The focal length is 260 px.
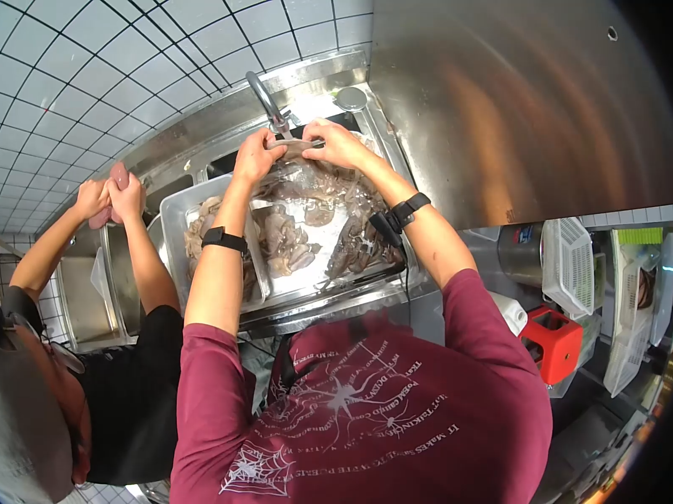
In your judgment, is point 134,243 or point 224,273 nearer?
point 224,273

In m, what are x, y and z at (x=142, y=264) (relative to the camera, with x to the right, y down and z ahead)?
(-0.424, 0.030, 0.455)

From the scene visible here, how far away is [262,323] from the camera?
2.044ft

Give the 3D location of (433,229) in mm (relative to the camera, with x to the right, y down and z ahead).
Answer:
(150, -33, 379)

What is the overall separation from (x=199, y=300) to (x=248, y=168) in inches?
8.66

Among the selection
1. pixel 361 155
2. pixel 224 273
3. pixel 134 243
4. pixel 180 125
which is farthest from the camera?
pixel 180 125

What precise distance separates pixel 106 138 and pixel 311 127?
0.58 meters

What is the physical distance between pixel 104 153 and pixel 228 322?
0.68 meters

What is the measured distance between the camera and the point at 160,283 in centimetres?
46.8

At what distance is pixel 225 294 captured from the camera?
12.96 inches

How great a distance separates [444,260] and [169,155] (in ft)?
2.48

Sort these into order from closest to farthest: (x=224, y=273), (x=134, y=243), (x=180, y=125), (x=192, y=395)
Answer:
(x=192, y=395) < (x=224, y=273) < (x=134, y=243) < (x=180, y=125)

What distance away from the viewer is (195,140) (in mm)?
655

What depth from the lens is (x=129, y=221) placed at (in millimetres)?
442

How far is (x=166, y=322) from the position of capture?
0.41 m

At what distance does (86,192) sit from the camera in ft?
1.22

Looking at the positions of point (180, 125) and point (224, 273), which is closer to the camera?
point (224, 273)

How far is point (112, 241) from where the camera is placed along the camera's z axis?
68.3cm

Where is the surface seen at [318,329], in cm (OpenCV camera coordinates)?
(-3.6, 16.2, 52.9)

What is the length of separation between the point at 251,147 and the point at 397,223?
27.7 cm

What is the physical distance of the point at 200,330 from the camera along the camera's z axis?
283 mm

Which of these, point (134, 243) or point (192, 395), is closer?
point (192, 395)

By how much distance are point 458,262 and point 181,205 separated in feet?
2.25
